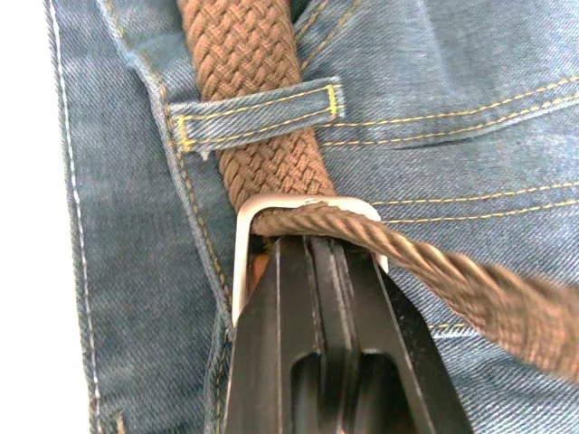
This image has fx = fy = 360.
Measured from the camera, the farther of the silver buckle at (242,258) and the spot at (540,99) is the spot at (540,99).
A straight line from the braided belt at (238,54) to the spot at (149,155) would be 1.5 inches long.
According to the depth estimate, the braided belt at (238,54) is 3.9 inches from the camera.
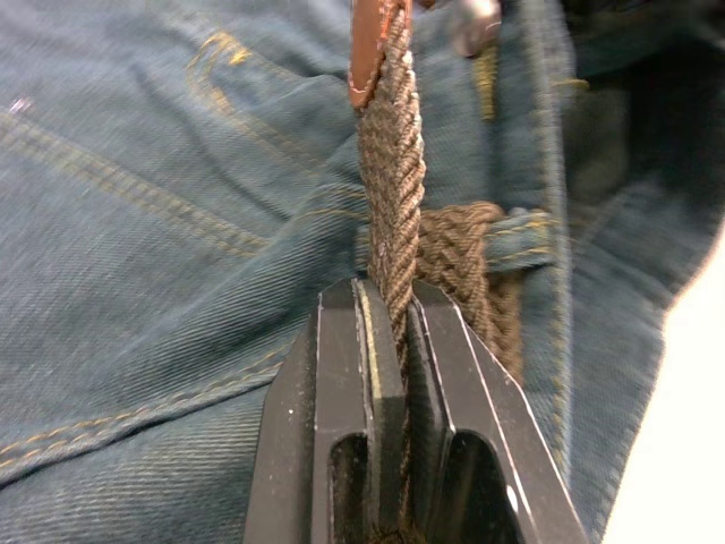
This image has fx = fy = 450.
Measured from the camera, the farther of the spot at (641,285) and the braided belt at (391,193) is the spot at (641,285).
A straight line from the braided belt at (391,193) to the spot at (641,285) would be 4.4 inches long.
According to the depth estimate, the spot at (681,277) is 5.8 inches from the camera.
